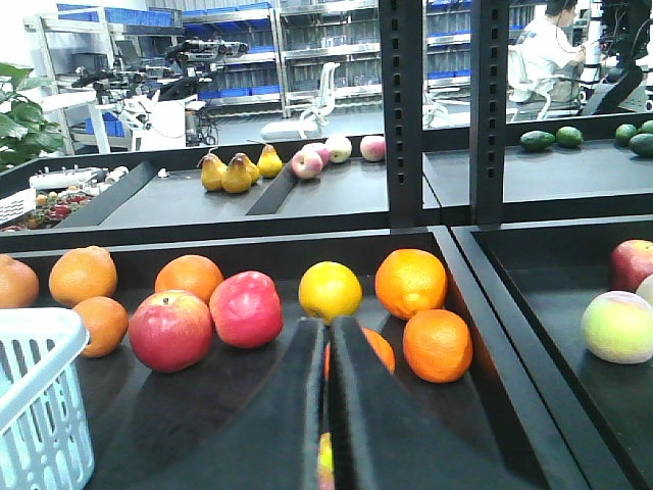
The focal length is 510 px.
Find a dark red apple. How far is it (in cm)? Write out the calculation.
Location: (170, 326)
Edges: (160, 292), (181, 368)
Apparent span = sqrt((181 - 160)^2 + (368 - 292)^2) = 79 px
Real span ≈ 9.5 cm
Distance from the camera = focal length * real span / apparent span = 510 * 9.5 / 79 = 61.3 cm
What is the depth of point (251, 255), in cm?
80.5
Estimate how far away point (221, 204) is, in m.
1.223
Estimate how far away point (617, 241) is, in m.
0.754
